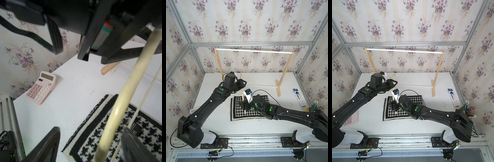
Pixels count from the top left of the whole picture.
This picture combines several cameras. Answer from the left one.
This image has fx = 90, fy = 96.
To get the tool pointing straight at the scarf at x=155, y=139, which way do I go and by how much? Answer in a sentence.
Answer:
I'd say 16.7 centimeters to the right and 14.1 centimeters down.
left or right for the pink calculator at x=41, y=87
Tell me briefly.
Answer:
Left, judging by the image.
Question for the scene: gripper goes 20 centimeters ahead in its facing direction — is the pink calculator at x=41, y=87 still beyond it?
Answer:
yes
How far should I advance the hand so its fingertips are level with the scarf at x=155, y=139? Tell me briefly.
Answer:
8.2 centimeters from the fingertips.
